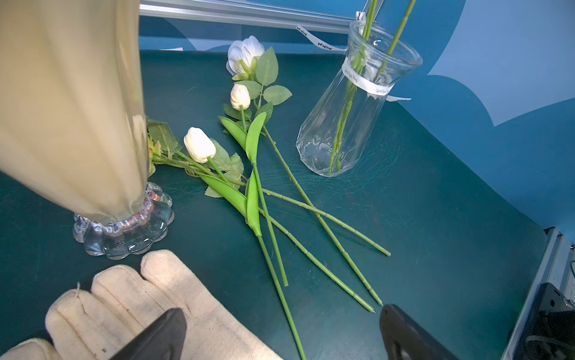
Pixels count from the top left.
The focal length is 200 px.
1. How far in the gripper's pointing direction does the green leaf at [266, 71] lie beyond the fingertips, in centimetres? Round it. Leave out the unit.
37
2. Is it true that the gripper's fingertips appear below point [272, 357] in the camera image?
no
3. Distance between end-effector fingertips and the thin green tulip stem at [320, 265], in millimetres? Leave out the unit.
167
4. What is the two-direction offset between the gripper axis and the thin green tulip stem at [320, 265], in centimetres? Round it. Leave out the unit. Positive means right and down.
[5, 10]
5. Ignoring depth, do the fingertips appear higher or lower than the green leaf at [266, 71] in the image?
lower
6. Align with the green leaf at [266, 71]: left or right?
left
